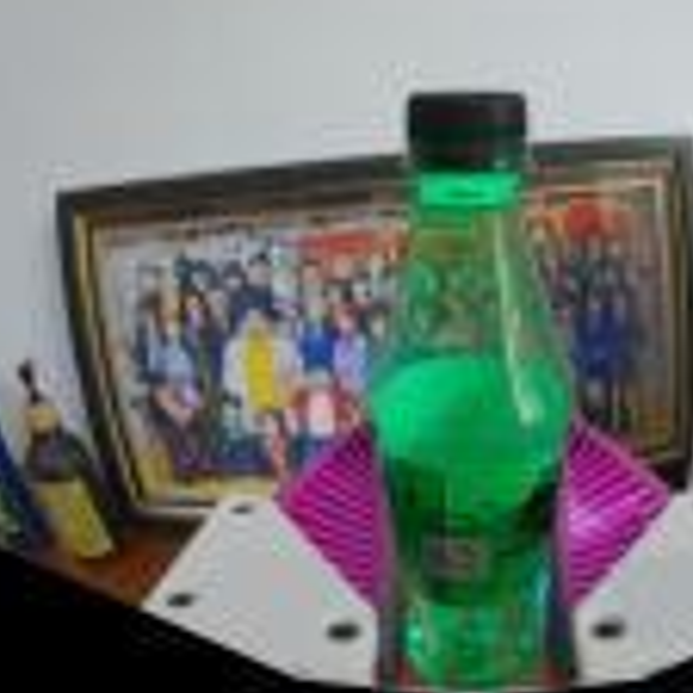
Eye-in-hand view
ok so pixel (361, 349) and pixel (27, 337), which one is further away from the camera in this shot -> pixel (27, 337)
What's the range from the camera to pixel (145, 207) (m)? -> about 0.457 m
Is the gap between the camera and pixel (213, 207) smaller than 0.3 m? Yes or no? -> no
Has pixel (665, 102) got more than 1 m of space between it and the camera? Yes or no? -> no
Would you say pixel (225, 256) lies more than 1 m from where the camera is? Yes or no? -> no
